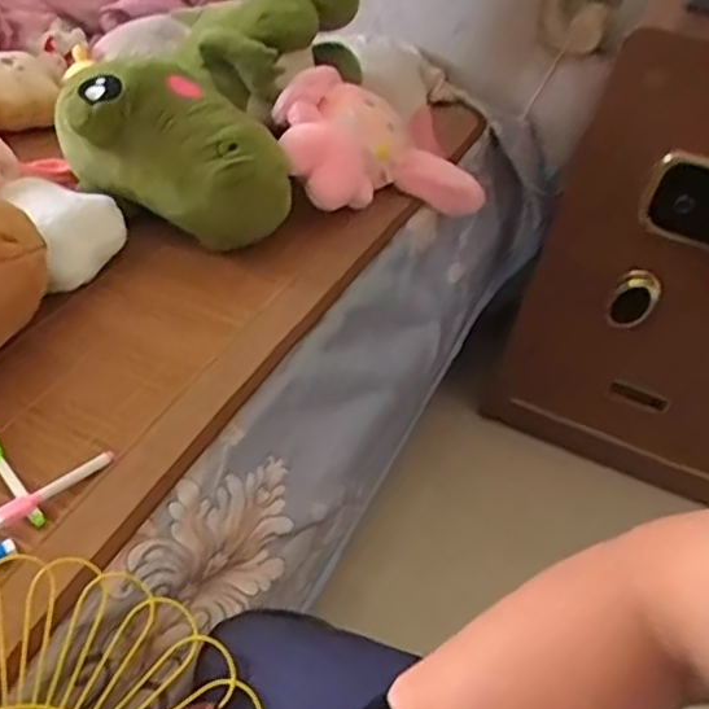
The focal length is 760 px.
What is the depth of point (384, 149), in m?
0.891
